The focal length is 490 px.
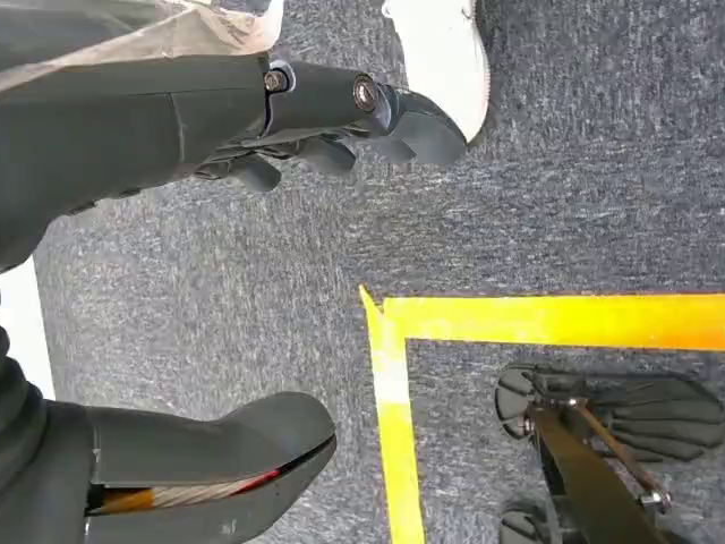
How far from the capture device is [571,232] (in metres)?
0.654

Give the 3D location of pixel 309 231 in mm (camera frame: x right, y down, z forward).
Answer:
(-99, -74, 906)

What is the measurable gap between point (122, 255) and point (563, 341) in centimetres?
106.9

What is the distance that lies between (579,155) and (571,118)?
49 millimetres

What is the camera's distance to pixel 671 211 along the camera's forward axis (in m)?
0.588

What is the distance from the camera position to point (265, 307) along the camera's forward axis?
1001 mm

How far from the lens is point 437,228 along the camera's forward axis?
762mm

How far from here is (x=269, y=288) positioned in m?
0.986

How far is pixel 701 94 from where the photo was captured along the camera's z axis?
55.8cm

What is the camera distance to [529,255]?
68.9cm

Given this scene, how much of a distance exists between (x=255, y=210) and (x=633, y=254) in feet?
2.175

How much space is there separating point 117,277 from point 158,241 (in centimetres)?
21.7

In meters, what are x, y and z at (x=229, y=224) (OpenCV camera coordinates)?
(-0.282, -0.099, 1.019)

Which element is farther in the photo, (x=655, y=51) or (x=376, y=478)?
(x=376, y=478)

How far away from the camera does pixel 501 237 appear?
70.8 centimetres

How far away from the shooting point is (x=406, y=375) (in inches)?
32.82

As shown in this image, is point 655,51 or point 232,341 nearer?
point 655,51

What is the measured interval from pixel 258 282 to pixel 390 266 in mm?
317

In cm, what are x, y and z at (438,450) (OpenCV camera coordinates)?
(12.7, 30.0, 81.9)

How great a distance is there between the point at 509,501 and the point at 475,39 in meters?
0.680

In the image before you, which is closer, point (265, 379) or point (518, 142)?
point (518, 142)
